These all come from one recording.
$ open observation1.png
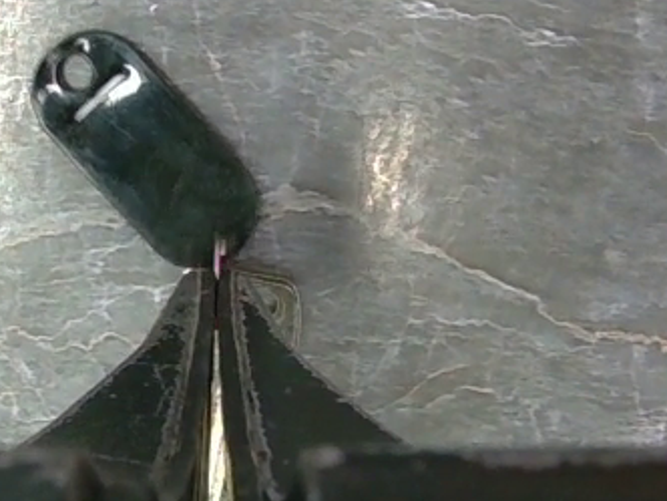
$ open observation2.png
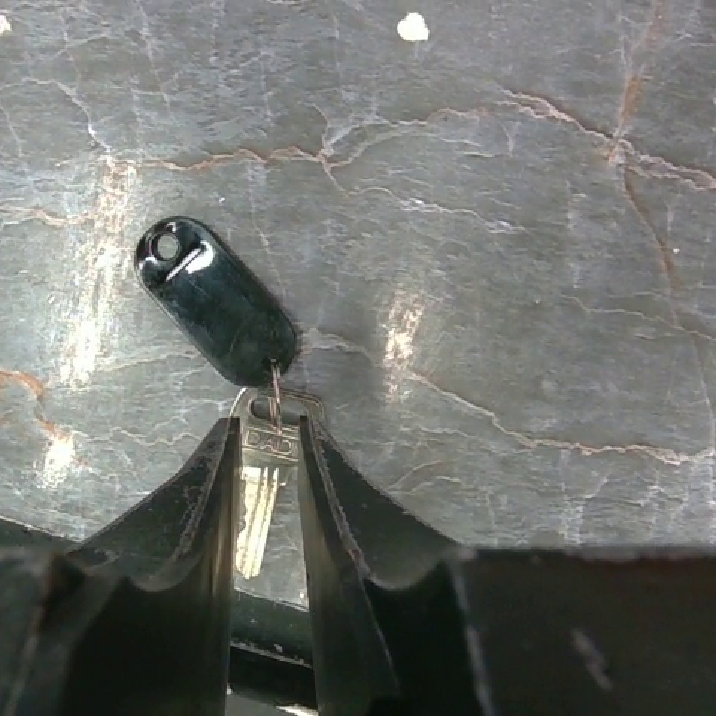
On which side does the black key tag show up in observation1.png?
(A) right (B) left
B

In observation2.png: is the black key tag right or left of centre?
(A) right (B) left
B

